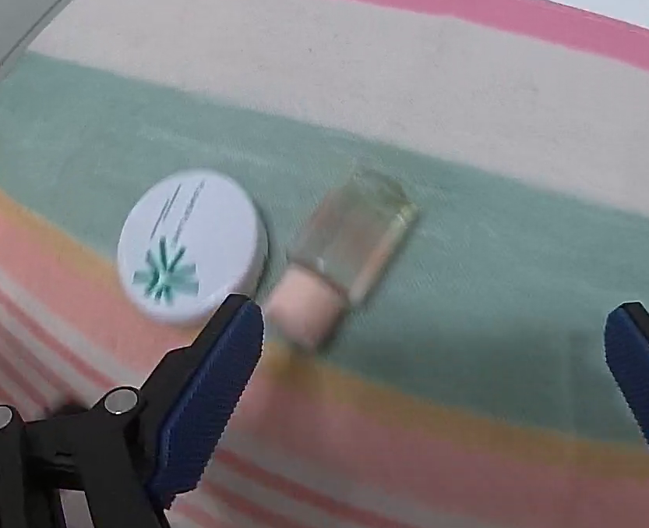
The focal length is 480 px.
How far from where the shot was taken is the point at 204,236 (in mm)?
160

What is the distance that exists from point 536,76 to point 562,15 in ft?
0.159

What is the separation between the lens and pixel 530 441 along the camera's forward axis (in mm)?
133

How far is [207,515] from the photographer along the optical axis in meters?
0.143

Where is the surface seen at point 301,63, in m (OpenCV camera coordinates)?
(-0.013, -0.090, 0.205)

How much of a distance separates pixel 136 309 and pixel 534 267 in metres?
0.145

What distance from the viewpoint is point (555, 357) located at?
0.460 ft

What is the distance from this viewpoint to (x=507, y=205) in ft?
0.532

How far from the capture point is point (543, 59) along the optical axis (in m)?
0.183

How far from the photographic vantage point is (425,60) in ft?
0.634

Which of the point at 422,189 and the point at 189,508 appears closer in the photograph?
the point at 189,508

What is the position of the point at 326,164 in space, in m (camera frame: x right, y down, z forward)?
(0.001, -0.038, 0.182)

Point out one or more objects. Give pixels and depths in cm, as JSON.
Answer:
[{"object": "compact", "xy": [192, 257], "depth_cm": 15.8}, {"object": "striped cloth", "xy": [583, 165], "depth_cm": 16.1}]

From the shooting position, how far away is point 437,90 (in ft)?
0.611

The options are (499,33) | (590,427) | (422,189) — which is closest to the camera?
(590,427)

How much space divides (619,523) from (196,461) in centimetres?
12.6

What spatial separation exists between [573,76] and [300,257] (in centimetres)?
14.3

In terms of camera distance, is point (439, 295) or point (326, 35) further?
point (326, 35)
